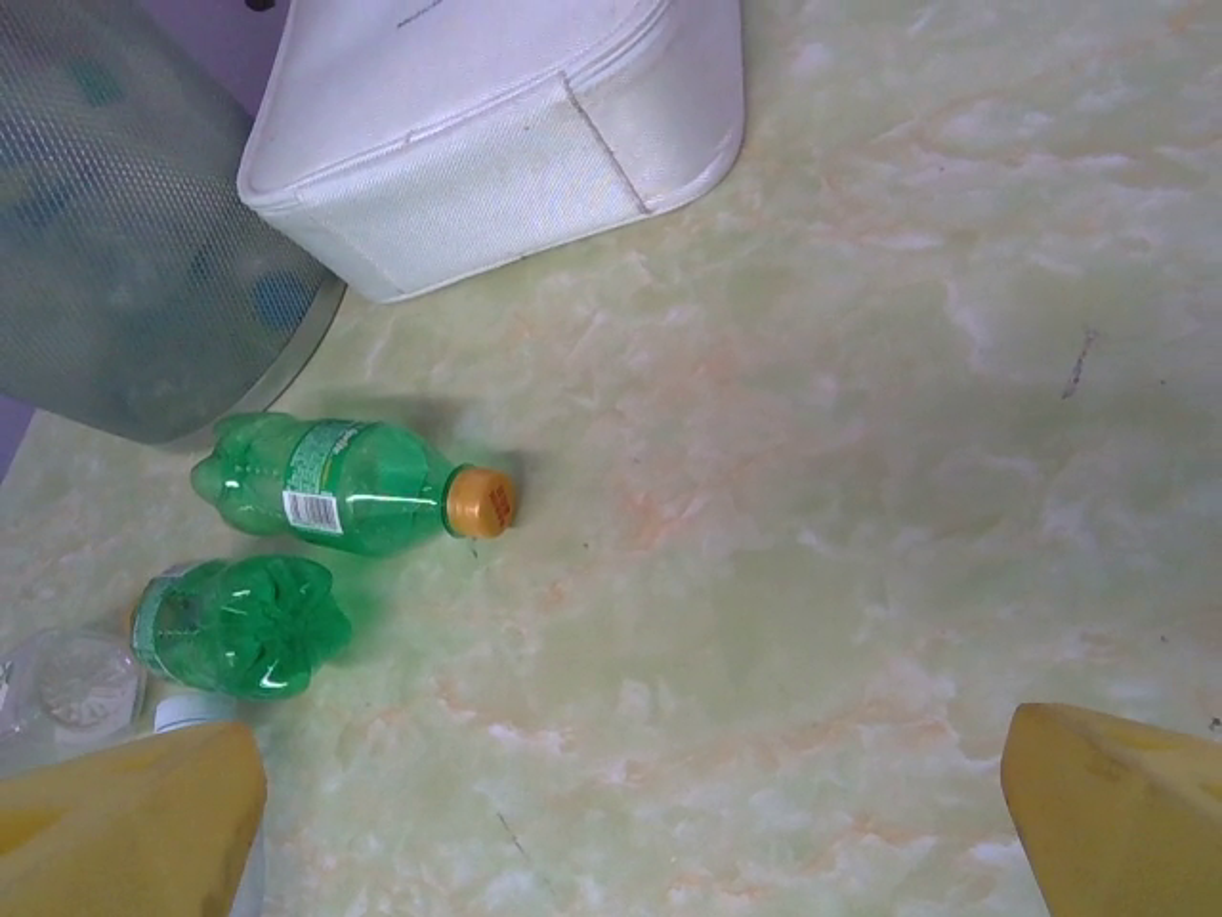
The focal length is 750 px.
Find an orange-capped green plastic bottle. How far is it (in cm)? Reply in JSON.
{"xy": [350, 486], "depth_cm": 31.6}
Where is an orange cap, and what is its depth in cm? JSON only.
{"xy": [482, 501], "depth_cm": 30.9}
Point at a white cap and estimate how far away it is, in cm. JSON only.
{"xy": [193, 707], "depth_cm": 33.5}
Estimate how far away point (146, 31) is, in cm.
37.4
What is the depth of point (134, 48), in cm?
36.1
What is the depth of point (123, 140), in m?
0.348
